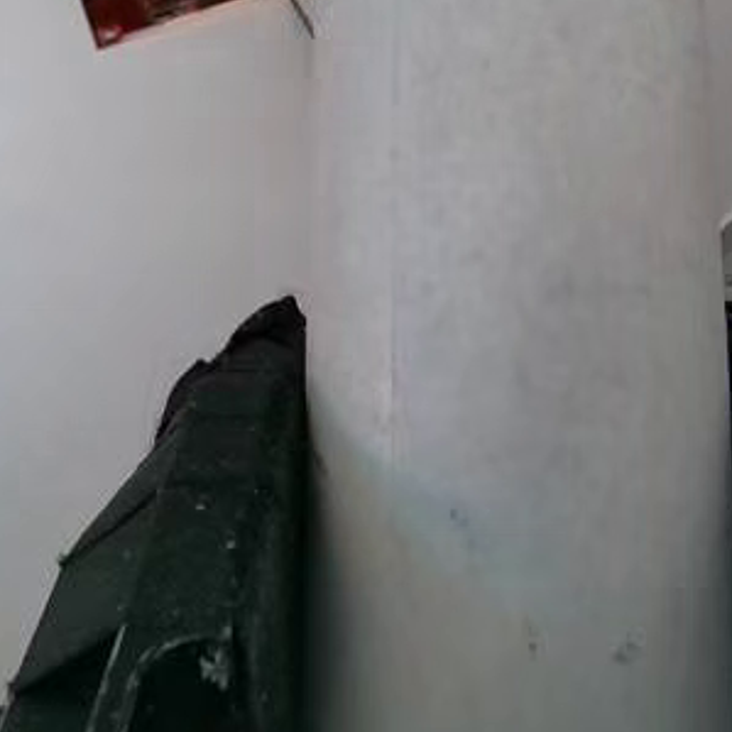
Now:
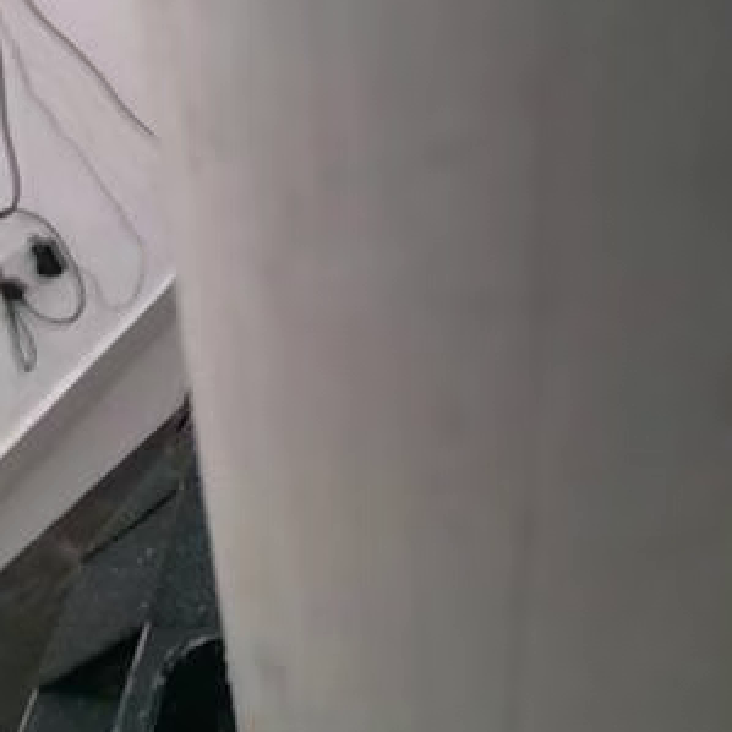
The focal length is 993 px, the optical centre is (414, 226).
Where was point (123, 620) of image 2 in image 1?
on the gripper
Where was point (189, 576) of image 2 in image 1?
on the gripper
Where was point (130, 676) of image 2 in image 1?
on the gripper
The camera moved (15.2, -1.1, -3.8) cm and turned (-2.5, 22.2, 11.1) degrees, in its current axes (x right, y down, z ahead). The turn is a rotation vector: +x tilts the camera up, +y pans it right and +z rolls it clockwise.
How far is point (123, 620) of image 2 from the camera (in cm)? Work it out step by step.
Same point in image 1: it moves with the camera, so can't triangulate
Estimated depth ≈ 6.7 cm
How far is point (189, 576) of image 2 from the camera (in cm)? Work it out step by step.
Same point in image 1: it moves with the camera, so can't triangulate
Estimated depth ≈ 6.8 cm
